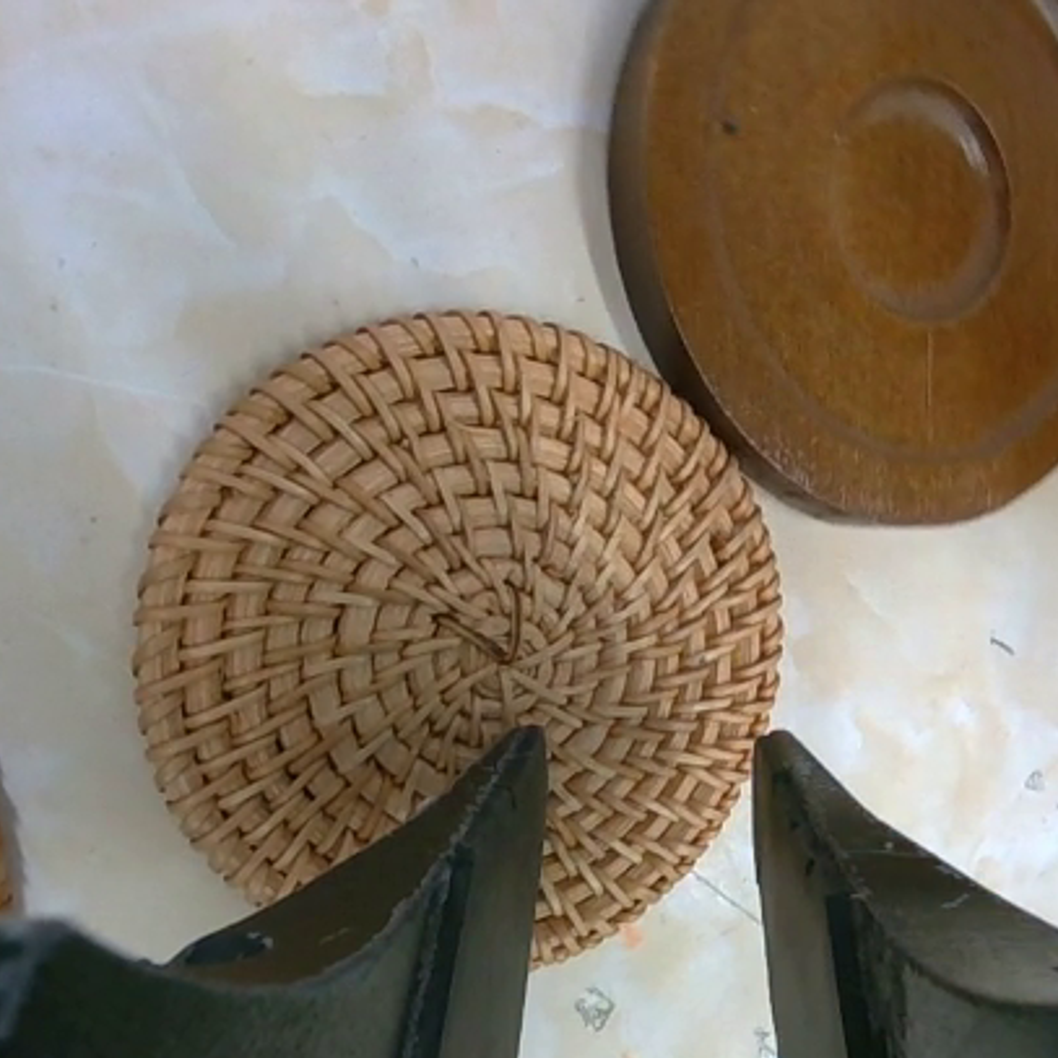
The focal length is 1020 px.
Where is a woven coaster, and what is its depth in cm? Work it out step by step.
Location: (461, 531)
Edges: (149, 562), (773, 690)
Span in the image = √((773 - 149)² + (690 - 562)²) = 637 px
True span ≈ 9.4 cm
Depth = focal length · true span / span in the image = 1020 · 9.4 / 637 = 15.1 cm
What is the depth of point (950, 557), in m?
0.192
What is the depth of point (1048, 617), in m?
0.205
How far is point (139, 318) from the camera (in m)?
0.128
